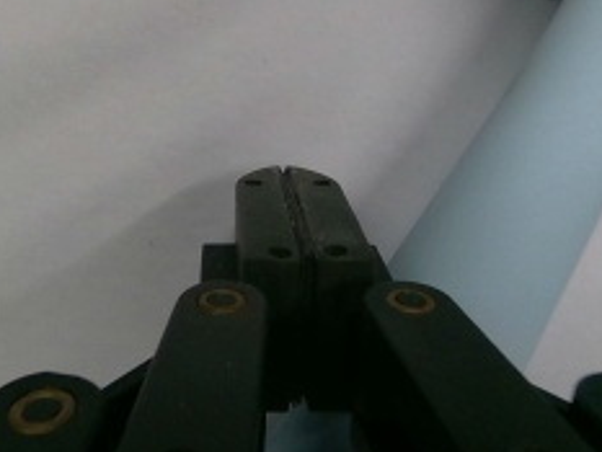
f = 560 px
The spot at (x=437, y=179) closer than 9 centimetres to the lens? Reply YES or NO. NO
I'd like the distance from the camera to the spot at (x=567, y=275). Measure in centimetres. 10.8 centimetres
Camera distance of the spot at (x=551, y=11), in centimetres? 12.4 centimetres
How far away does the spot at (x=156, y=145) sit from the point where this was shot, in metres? 0.112 metres
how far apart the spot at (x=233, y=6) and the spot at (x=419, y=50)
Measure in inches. 1.6 inches
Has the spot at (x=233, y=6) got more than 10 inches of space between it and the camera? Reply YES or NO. NO
